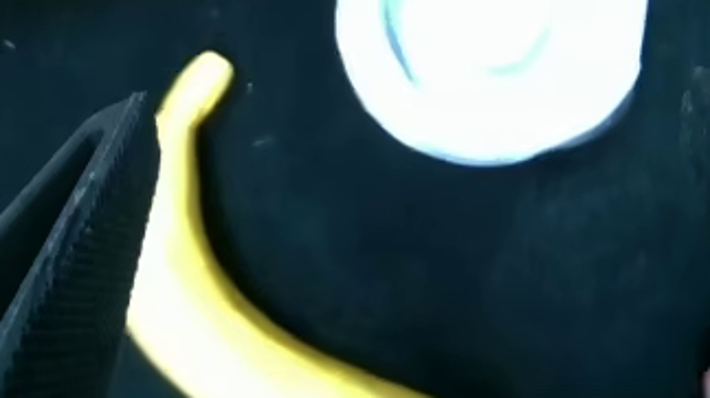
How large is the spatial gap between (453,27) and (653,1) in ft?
0.264

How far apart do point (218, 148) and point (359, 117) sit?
0.169ft

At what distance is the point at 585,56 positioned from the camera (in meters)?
0.221

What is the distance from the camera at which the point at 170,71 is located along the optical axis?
0.830 ft

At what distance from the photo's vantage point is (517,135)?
0.224 m

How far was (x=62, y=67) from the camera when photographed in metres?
0.253

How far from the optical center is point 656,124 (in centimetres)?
25.4

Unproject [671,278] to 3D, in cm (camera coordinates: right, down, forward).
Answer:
(11.5, 2.8, 26.0)

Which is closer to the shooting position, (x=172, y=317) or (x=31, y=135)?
(x=172, y=317)

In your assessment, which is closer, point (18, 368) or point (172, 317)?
point (18, 368)

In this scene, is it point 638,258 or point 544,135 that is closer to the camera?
point 544,135

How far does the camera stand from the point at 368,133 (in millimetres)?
254

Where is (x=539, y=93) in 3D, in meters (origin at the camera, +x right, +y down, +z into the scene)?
(0.059, -0.034, 0.224)

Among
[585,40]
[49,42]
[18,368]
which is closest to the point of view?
[18,368]

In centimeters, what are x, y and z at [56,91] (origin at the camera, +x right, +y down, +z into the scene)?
(-10.7, -3.9, 25.4)

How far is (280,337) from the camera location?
24.2 cm

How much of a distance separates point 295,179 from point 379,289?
0.050 meters

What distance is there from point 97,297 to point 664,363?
22.6 centimetres

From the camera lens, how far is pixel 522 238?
25.9 cm

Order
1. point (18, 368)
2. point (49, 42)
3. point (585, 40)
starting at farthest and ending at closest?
point (49, 42)
point (585, 40)
point (18, 368)

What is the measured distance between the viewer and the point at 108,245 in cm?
10.0

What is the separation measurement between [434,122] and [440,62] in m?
0.021

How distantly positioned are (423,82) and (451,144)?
22 millimetres
